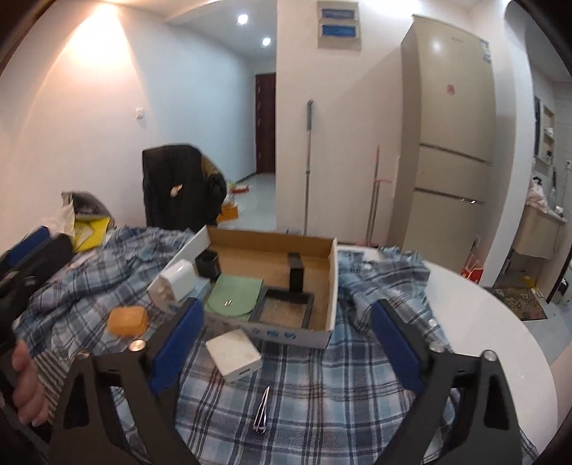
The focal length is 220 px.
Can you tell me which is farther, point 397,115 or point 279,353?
point 397,115

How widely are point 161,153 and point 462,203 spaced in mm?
1968

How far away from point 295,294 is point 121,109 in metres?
2.079

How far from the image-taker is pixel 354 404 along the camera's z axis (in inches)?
6.46

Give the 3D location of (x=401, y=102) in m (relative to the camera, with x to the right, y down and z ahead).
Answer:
(0.836, -0.984, 1.192)

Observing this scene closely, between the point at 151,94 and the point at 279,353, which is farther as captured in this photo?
the point at 151,94

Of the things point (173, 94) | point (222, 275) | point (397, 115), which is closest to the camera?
point (222, 275)

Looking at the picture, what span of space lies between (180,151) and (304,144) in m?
0.901

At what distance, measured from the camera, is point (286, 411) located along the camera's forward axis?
0.529 feet

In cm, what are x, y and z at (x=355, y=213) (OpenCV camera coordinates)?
(55.3, -20.4, 165.9)

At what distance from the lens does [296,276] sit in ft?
0.922

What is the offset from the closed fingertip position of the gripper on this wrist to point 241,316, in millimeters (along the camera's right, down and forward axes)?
(-58, 63, 138)

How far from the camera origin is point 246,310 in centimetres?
27.4

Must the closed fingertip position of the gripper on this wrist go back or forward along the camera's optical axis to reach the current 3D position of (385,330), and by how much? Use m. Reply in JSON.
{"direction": "back", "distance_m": 0.046}

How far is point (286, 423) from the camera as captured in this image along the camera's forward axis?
0.150m

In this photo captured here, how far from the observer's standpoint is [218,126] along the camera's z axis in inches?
112.25

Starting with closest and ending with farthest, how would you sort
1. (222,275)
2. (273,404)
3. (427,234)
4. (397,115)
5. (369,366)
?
(273,404)
(369,366)
(222,275)
(427,234)
(397,115)

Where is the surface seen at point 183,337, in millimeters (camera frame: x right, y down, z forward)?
(-43, 42, 79)

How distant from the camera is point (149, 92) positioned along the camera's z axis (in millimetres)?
1476

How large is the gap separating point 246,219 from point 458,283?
2234 millimetres

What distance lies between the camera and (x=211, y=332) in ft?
0.811

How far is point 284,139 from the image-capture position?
5.124ft

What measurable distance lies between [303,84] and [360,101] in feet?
1.429

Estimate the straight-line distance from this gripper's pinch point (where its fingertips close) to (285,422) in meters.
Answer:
0.134

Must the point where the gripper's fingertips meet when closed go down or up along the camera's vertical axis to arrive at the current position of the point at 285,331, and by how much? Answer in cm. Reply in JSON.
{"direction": "down", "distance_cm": 6.2}

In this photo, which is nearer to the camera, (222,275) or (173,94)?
(222,275)

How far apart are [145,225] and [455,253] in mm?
2607
